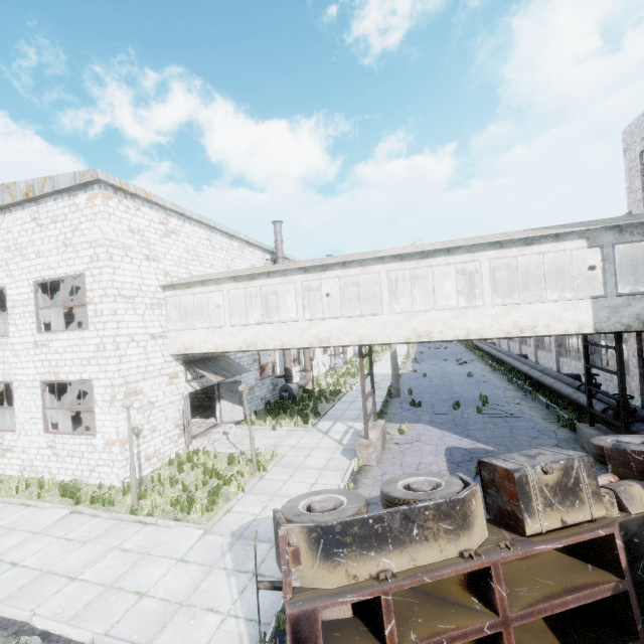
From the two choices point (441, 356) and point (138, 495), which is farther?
point (441, 356)

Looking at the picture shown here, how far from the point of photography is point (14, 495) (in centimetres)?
1160

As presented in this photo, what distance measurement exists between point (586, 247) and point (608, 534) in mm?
8072

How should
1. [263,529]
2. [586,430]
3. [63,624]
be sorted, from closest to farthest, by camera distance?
[63,624] → [263,529] → [586,430]

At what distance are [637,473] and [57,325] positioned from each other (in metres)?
32.0

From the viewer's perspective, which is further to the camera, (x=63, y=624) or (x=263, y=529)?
(x=263, y=529)

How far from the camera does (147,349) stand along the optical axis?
514 inches

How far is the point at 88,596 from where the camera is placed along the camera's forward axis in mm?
6785

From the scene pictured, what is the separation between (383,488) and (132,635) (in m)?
5.41

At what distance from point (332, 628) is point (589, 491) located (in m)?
4.03

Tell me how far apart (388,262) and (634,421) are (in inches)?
387

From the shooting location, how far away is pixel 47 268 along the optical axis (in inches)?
494

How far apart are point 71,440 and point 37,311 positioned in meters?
5.29

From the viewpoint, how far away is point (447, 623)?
3.91 m

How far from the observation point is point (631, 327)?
914 cm

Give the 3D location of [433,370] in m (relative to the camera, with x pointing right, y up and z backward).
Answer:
(10.71, -4.70, -31.02)

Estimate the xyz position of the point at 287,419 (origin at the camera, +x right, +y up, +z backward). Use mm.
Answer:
(-1872, -5235, -17359)

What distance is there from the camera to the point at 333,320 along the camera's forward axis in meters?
11.8

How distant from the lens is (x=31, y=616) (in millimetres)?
6238

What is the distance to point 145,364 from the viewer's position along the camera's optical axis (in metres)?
12.9

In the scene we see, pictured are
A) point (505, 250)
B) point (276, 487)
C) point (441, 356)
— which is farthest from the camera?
point (441, 356)

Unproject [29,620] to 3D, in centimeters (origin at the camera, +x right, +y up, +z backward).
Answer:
(-565, -577, -623)
